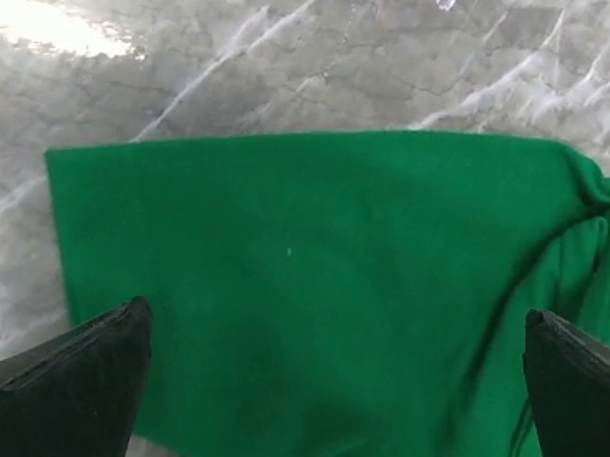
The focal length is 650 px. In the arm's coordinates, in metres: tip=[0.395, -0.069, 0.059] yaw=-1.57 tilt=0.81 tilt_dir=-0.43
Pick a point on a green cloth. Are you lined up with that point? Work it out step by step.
Green cloth: pixel (339, 286)
Where the gripper would land if lowered vertically: (293, 291)
Gap right in the picture ≈ 0.014 m
Gap up in the picture ≈ 0.000 m
Picture right, in the arm's axes = (cos(yaw), sin(yaw)) = (cos(-1.57), sin(-1.57)) = (0.001, -1.000)
Picture up, in the arm's axes = (-sin(yaw), cos(yaw)) = (1.000, 0.001)
Move = gap right · picture right + gap up · picture up = 0.014 · (0.001, -1.000) + 0.000 · (1.000, 0.001) = (0.000, -0.014) m
Target = tip + move = (0.395, -0.069) + (0.000, -0.014) = (0.395, -0.083) m
Length of the move = √(0.000² + (-0.014)²) = 0.014 m
Lined up (within 0.02 m)? 0.014 < 0.02, so yes
